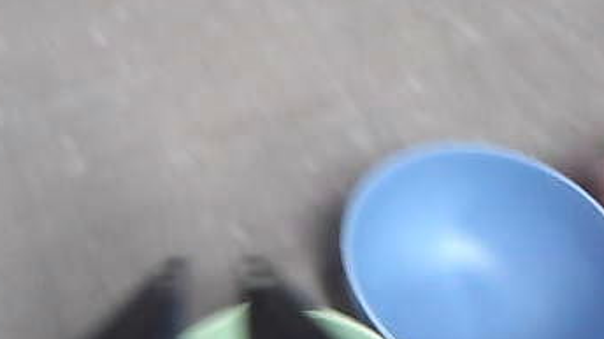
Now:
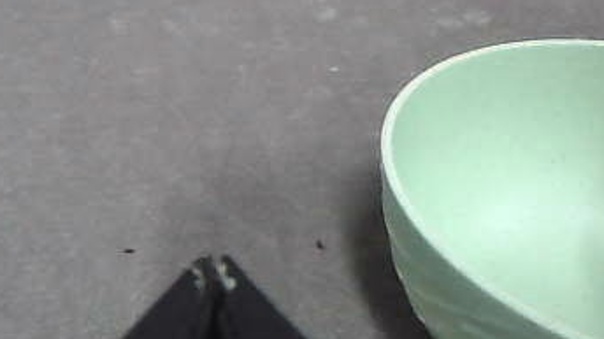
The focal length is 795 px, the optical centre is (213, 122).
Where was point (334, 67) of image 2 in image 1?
[90, 239]
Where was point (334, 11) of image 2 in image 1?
[83, 158]
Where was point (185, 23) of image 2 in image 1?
out of view
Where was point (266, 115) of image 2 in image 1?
[42, 316]
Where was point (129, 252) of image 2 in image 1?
out of view
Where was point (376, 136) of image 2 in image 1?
hidden
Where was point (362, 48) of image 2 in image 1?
[111, 206]
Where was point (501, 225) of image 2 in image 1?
out of view
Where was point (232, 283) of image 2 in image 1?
on the gripper
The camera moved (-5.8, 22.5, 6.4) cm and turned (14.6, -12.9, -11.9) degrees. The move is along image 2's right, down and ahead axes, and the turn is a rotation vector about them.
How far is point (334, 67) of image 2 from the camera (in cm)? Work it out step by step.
Match in image 1: (90, 239)
Lens distortion: small
Without the rotation = (90, 239) rotated by (-14.6, 12.9, 11.9) degrees = (223, 444)
Shift in y = 444 - 67 = 377 px
Pixels from centre = 444 - 122 = 322 px
Depth = (focal length * move down - pixels from centre * move ahead) / shift = (795 * 22.5 - 322 * 6.4) / 377 = (17887.5 - 2060.8) / 377 = 15826.7 / 377 = 42.0 cm
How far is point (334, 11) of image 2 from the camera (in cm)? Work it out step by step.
Match in image 1: (83, 158)
Lens distortion: small
Without the rotation = (83, 158) rotated by (-14.6, 12.9, 11.9) degrees = (235, 355)
Shift in y = 355 - 11 = 344 px
Pixels from centre = 355 - 122 = 233 px
Depth = (focal length * move down - pixels from centre * move ahead) / shift = (795 * 22.5 - 233 * 6.4) / 344 = (17887.5 - 1491.2) / 344 = 16396.3 / 344 = 47.7 cm
